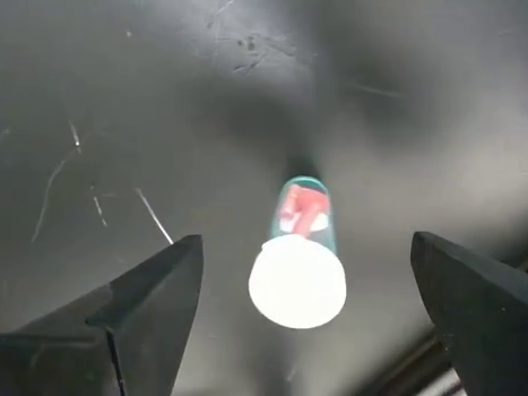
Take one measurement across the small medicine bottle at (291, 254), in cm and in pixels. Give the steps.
Actual size: about 2.4 cm
Endpoints: (254, 262), (335, 246)
Size in pixels = sqrt((335 - 254)^2 + (262 - 246)^2) = 83 px
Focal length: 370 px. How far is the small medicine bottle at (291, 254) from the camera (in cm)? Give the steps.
Distance = focal length * actual size / size in pixels = 370 * 2.4 / 83 = 10.7 cm
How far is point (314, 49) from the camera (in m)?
0.139
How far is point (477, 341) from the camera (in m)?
0.079
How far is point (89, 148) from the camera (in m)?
0.172
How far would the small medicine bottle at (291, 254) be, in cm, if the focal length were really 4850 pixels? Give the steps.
Distance = focal length * actual size / size in pixels = 4850 * 2.4 / 83 = 140.2 cm
